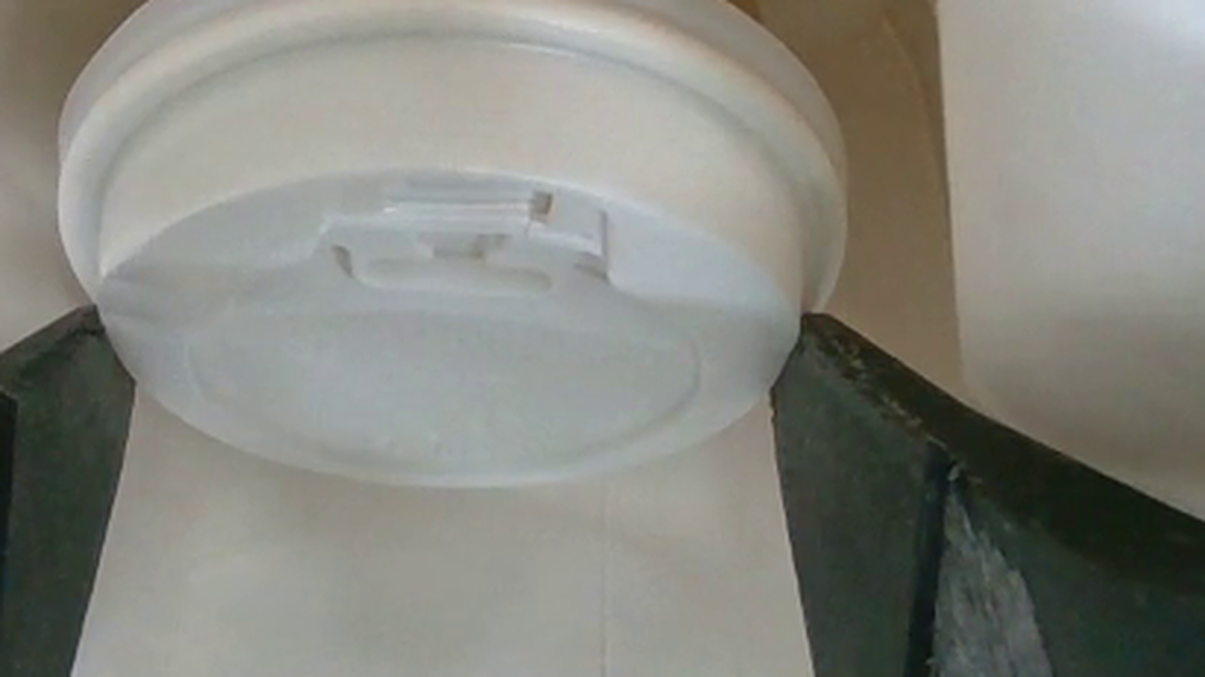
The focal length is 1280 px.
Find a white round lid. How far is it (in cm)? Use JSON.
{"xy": [447, 203], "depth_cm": 11.8}
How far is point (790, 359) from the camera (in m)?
0.14
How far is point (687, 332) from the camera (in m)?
0.14
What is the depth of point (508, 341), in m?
0.14
